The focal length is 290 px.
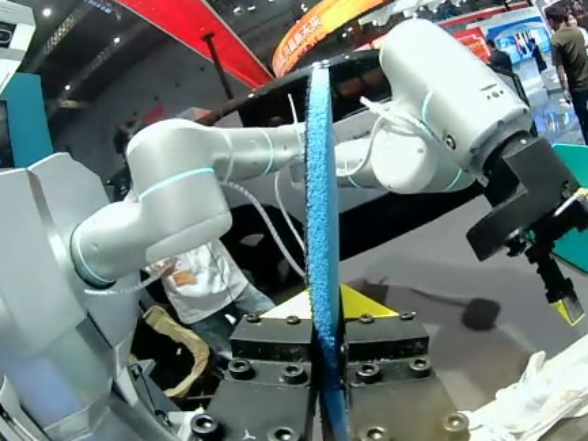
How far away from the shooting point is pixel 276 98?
8.615 feet

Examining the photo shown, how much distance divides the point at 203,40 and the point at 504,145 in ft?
20.156

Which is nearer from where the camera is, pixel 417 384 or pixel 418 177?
pixel 417 384

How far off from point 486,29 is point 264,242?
6.799 m

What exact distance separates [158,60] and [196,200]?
6289 millimetres

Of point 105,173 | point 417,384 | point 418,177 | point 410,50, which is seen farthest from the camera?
point 105,173

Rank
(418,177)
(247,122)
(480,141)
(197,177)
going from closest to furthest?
(480,141) → (418,177) → (197,177) → (247,122)

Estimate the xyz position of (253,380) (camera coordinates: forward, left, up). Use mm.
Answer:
(74, 13, -46)

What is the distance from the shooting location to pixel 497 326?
0.409m

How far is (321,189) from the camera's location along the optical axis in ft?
0.278

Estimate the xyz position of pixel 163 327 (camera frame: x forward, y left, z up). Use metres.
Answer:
(1.855, 0.960, -0.799)

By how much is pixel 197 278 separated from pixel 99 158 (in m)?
5.713

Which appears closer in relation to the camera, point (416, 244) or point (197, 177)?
point (197, 177)

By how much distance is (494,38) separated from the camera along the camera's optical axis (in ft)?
14.731

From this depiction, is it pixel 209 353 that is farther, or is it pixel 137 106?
pixel 137 106

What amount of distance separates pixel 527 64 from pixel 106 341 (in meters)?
7.490

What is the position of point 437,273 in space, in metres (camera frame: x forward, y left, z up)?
(0.678, -0.369, -0.148)

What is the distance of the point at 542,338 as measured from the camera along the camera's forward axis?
0.314m

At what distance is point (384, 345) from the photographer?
0.077 metres

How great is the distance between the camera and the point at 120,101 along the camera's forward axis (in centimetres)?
512.5

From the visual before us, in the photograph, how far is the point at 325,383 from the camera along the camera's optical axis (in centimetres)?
8.9

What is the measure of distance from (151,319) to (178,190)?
1.909 m

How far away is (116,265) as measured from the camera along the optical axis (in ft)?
1.258
